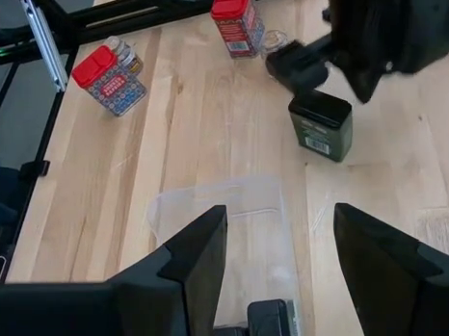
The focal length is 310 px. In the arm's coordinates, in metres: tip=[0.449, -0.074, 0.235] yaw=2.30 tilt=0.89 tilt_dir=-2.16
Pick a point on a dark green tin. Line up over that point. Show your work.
Dark green tin: pixel (321, 125)
Spot straight below the gripper: (329, 291)
Offset right in the picture ≈ 0.015 m (measured parallel to the ground, though from here the point appears left of the landing spot)
Offset up in the picture ≈ 0.140 m
Picture right, in the arm's axes = (cos(yaw), sin(yaw)) = (cos(2.30), sin(2.30)) = (-0.666, 0.746)
Picture up, in the arm's axes = (-sin(yaw), cos(yaw)) = (-0.746, -0.666)
Move = offset right × picture right + offset up × picture up = 0.015 × (-0.666, 0.746) + 0.140 × (-0.746, -0.666) = (-0.114, -0.082) m
New position = tip + move = (0.449, -0.074) + (-0.114, -0.082) = (0.335, -0.156) m
Distance to move = √((-0.114)² + (-0.082)²) = 0.140 m
Lined up before the move (within 0.02 m)? 0.140 ≥ 0.02, so no
